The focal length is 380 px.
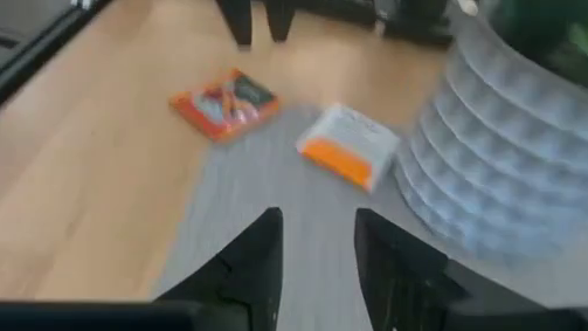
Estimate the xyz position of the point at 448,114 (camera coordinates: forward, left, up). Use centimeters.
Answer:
(22.6, -9.0, 3.0)

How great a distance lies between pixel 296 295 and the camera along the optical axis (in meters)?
0.212

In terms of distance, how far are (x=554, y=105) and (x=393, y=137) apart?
0.489 ft

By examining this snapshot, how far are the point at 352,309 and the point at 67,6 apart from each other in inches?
14.97

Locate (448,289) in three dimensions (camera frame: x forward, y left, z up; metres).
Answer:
(0.065, -0.026, -0.021)

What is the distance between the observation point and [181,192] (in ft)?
0.797

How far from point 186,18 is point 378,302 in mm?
400

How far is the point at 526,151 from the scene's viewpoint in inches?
7.87

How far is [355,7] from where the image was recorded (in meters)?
0.470

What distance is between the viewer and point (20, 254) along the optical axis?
0.190 metres

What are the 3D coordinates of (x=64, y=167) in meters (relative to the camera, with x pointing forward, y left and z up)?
(0.234, 0.146, -0.002)

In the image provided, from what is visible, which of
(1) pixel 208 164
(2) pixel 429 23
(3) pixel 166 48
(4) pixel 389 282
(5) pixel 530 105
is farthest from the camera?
(2) pixel 429 23

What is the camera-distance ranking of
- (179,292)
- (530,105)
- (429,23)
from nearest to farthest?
(179,292), (530,105), (429,23)

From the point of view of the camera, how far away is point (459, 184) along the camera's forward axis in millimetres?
233

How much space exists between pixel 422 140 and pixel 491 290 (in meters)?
0.194

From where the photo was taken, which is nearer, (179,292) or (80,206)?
(179,292)

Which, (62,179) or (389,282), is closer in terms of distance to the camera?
(389,282)

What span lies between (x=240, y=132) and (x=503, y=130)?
17.9cm

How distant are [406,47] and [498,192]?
30.7 centimetres

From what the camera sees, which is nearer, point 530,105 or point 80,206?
point 530,105

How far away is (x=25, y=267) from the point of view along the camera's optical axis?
0.610 feet

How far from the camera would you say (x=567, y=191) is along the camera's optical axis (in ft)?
0.683

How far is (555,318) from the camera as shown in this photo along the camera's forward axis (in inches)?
1.63
